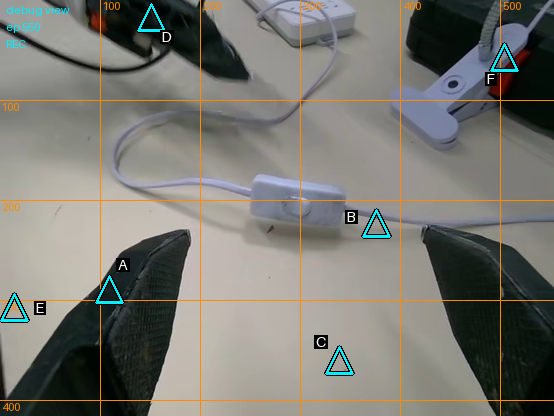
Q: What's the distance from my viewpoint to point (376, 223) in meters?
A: 0.23 m
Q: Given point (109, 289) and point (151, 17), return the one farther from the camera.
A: Point (151, 17)
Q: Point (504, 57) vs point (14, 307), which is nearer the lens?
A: Point (14, 307)
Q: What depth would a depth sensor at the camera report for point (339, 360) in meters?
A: 0.18 m
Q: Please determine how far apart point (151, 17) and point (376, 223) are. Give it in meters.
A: 0.19 m
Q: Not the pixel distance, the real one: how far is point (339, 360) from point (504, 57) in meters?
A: 0.28 m
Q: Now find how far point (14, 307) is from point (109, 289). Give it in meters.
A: 0.18 m
